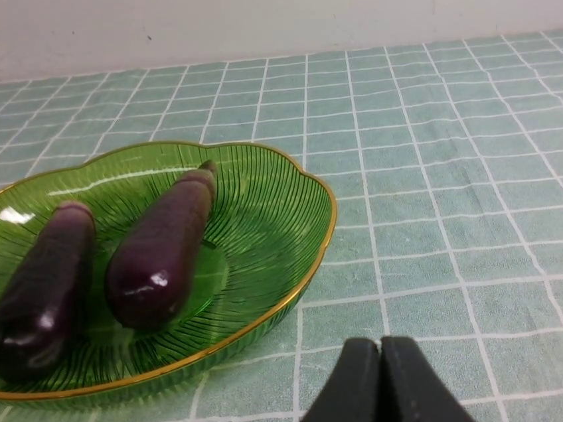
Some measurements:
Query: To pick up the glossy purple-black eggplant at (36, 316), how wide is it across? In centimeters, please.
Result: Just about 4.2 centimetres.
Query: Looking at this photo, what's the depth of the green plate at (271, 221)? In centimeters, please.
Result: About 42.2 centimetres from the camera.
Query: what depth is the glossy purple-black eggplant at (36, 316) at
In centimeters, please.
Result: It's roughly 30.9 centimetres from the lens.
